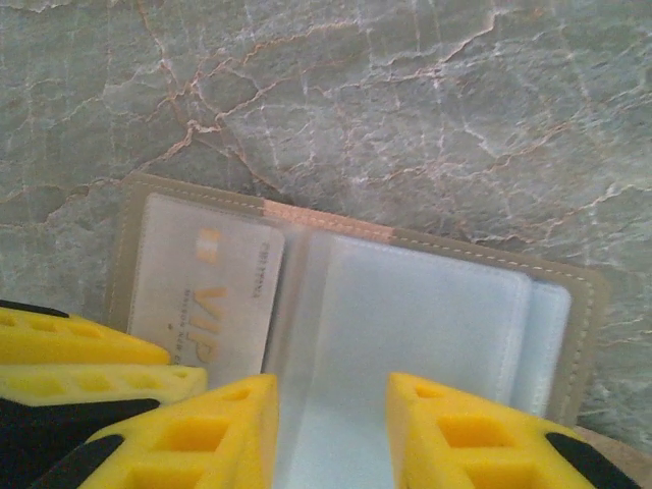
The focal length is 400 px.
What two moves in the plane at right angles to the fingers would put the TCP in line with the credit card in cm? left by 4.3 cm / up by 0.5 cm
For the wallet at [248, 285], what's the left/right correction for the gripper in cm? left by 2.8 cm
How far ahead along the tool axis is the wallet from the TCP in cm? 4.6 cm
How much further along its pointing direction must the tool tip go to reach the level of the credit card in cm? 5.4 cm
